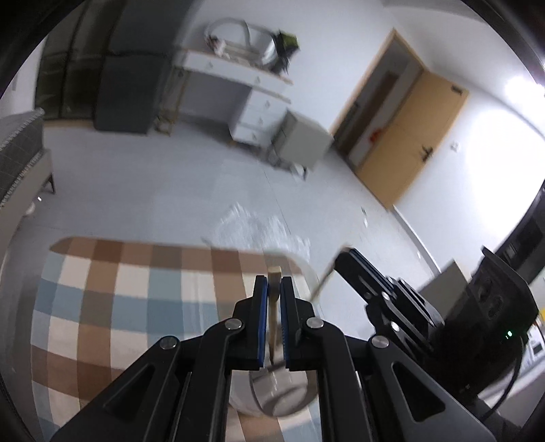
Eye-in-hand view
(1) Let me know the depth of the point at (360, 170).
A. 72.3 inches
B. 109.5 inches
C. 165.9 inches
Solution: B.
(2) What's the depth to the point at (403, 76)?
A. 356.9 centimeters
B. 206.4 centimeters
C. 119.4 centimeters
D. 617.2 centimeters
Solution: B.
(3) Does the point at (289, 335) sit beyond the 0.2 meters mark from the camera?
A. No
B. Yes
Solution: A.
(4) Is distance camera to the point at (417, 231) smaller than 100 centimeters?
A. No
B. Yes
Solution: A.
